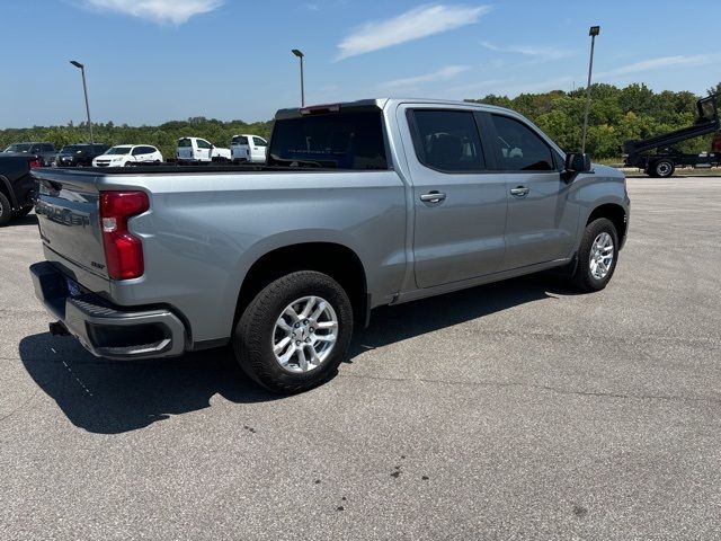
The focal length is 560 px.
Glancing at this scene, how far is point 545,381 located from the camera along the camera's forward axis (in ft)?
12.6

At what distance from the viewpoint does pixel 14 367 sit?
405cm

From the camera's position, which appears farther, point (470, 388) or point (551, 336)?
point (551, 336)

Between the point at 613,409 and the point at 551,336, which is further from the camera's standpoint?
the point at 551,336

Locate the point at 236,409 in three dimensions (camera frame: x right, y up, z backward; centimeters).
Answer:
(-77, -86, -346)

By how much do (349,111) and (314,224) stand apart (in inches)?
49.3

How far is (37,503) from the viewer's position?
8.30ft

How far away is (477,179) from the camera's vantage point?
441cm

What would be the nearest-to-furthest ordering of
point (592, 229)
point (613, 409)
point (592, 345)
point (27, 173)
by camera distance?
point (613, 409), point (592, 345), point (592, 229), point (27, 173)

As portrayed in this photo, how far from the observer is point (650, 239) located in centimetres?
941

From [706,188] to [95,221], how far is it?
70.0 feet

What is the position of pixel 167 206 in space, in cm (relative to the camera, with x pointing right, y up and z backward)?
(-100, 33, -288)

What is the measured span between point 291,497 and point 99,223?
1683 millimetres

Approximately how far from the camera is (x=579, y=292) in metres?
6.07

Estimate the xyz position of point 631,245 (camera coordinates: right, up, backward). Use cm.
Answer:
(433, 40, -888)

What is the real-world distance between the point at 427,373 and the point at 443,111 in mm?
2038

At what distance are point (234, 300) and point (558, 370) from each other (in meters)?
2.36

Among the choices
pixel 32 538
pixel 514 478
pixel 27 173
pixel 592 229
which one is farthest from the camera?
pixel 27 173

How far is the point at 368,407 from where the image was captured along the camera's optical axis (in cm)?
347

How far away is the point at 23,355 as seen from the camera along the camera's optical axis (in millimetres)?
4273

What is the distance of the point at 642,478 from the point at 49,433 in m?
3.17

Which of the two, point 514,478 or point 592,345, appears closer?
point 514,478

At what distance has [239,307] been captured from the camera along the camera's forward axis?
3.45 metres
